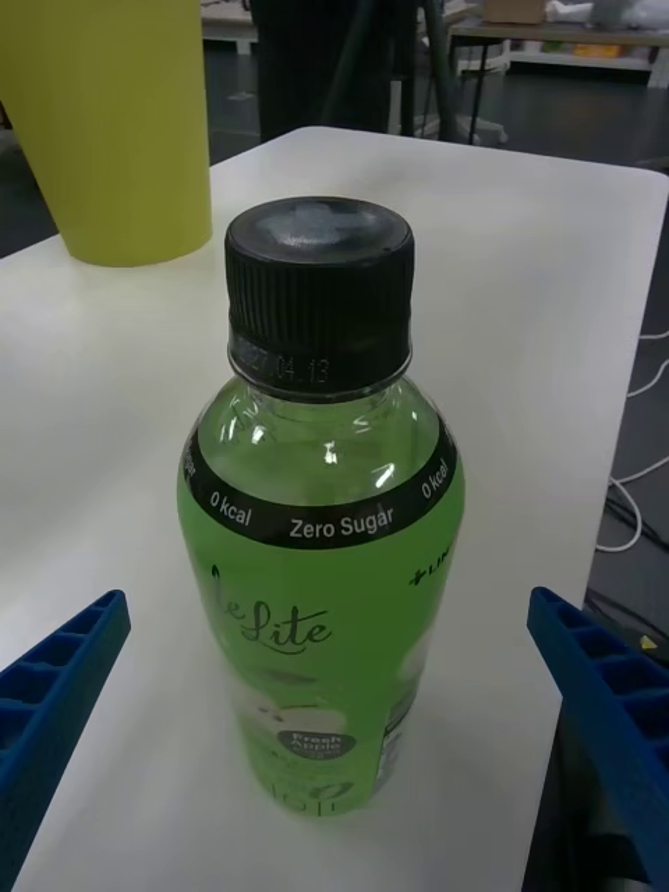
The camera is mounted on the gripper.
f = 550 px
- Am I right that the bottle is wider than 2.5 cm?
- yes
